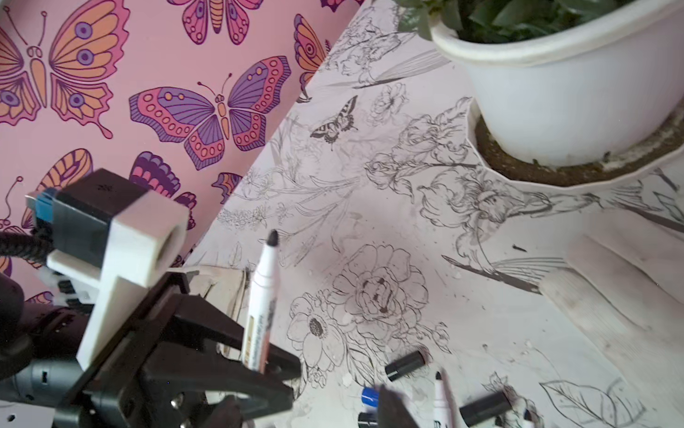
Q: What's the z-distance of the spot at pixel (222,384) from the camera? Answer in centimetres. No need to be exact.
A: 15 centimetres
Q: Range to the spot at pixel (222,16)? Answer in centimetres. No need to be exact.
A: 52 centimetres
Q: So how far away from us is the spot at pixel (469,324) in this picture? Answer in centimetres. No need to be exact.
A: 28 centimetres
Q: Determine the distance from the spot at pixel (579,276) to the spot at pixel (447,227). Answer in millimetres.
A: 107 millimetres
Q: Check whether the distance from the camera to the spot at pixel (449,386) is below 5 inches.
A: no
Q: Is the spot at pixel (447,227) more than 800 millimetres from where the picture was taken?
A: no
